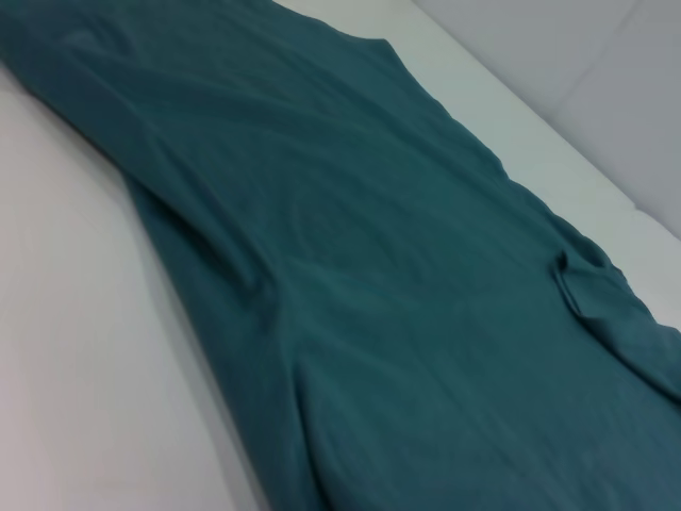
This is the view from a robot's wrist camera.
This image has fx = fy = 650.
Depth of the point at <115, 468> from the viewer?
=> The point at <115, 468> sits about 22 cm away.
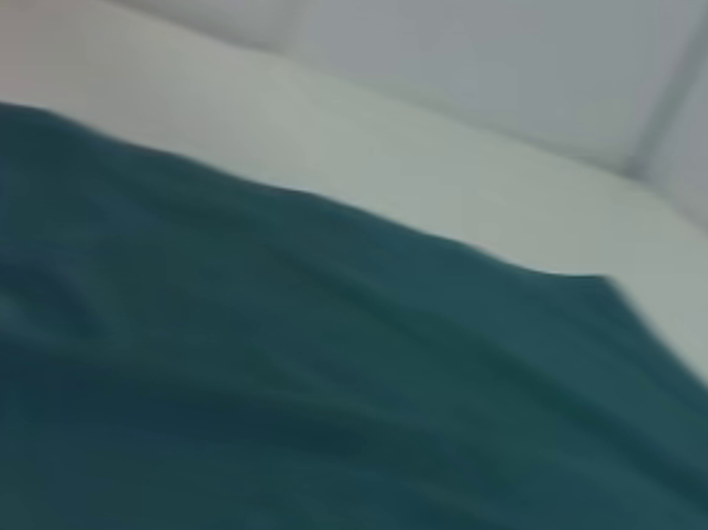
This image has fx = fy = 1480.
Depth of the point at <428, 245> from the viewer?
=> The point at <428, 245> sits about 78 cm away.
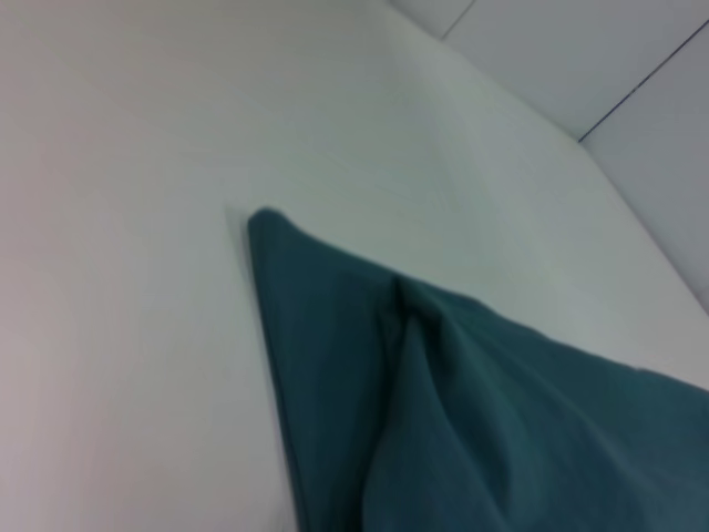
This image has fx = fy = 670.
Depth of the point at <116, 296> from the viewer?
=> The point at <116, 296> sits about 27 cm away.
